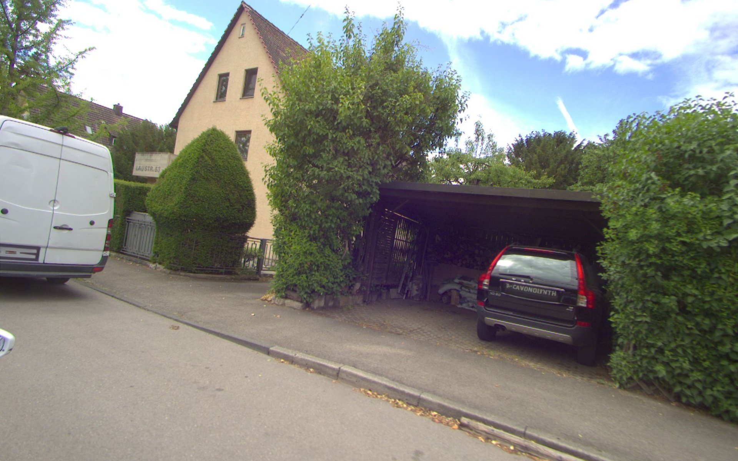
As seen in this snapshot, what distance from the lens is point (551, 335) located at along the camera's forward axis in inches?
217

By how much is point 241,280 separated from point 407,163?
5610mm

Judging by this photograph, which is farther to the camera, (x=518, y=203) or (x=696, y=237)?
(x=518, y=203)

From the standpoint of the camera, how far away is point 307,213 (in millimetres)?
7054

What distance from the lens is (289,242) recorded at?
7.25m

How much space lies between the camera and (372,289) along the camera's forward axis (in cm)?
904

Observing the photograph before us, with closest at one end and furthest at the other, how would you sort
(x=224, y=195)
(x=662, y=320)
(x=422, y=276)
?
(x=662, y=320)
(x=224, y=195)
(x=422, y=276)

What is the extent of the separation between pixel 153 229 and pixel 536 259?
381 inches

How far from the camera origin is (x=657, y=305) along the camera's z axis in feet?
14.3

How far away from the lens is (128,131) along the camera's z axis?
3353 centimetres

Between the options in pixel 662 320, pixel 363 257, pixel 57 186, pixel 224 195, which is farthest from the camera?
pixel 224 195

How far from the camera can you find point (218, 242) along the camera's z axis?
10171mm

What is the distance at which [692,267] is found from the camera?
413 centimetres

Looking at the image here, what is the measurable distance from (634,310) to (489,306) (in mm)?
1971

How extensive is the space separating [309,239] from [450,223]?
5.16 metres

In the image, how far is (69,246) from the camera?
6.16 m

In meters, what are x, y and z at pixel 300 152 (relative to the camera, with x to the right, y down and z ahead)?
(-1.30, -1.59, 7.07)

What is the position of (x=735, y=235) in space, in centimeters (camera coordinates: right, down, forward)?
(370, -5, 385)

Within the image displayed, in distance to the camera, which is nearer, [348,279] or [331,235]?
[331,235]

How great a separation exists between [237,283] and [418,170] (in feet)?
18.1

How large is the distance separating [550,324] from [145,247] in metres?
10.0

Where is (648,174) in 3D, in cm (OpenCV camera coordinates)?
(342, -78, 467)
